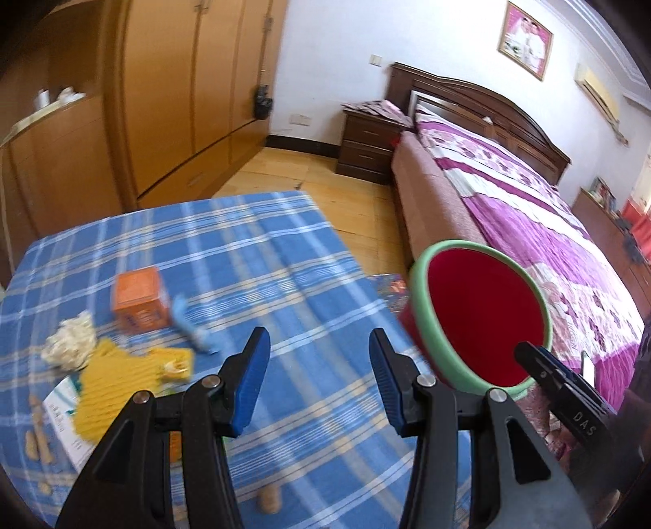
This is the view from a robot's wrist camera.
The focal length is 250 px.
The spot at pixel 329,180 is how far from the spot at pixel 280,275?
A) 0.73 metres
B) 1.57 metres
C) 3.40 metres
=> B
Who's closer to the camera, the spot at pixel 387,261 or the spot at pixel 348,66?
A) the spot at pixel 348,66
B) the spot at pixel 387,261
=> B
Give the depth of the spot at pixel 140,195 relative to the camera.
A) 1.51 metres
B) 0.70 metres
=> B
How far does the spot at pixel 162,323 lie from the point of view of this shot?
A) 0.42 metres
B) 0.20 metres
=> B
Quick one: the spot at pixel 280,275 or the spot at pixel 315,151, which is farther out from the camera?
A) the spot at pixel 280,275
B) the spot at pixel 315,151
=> B
